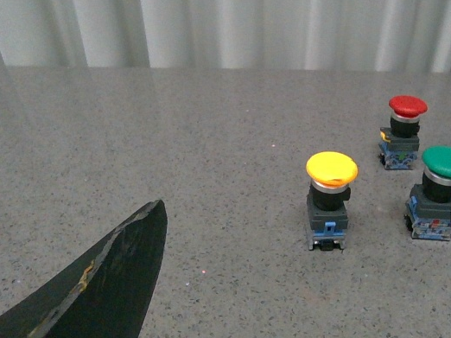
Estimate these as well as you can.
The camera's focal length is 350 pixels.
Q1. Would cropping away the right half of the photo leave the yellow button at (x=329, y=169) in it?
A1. no

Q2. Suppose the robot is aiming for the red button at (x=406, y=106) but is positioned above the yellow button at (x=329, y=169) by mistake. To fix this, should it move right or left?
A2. right

